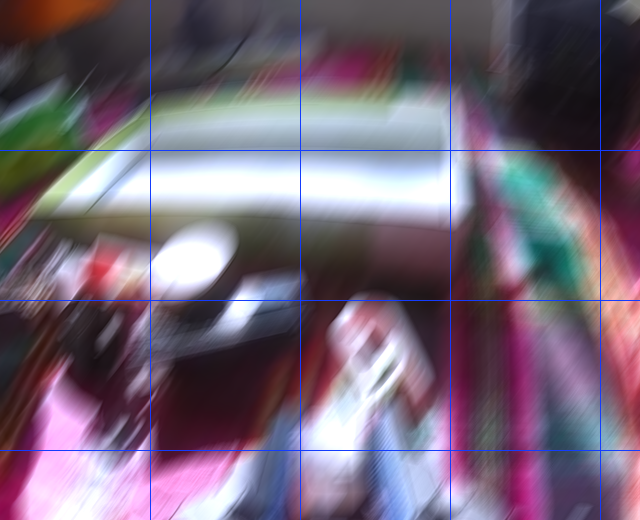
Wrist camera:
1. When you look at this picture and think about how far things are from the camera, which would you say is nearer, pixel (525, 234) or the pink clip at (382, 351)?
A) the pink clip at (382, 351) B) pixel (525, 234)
A) the pink clip at (382, 351)
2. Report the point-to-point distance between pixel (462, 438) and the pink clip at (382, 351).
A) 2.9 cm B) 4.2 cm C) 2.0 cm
B) 4.2 cm
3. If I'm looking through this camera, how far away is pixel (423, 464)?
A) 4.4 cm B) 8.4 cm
B) 8.4 cm
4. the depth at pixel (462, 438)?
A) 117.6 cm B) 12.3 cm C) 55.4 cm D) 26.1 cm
B) 12.3 cm
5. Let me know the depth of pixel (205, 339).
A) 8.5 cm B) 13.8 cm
B) 13.8 cm
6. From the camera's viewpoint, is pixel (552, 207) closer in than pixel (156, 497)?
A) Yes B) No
B) No
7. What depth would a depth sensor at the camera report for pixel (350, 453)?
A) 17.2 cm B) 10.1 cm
B) 10.1 cm
